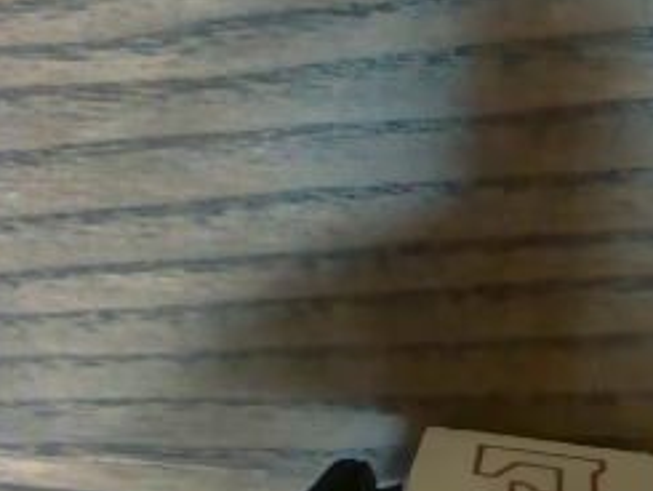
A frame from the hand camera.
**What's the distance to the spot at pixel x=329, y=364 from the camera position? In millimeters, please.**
112 millimeters

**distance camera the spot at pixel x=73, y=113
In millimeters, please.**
113 millimeters

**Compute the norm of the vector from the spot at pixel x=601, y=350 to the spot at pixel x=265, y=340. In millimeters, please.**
42 millimeters

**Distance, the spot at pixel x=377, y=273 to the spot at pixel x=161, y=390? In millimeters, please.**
33 millimeters

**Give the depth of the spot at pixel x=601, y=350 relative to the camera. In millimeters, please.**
102 millimeters

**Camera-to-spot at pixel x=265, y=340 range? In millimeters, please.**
114 millimeters

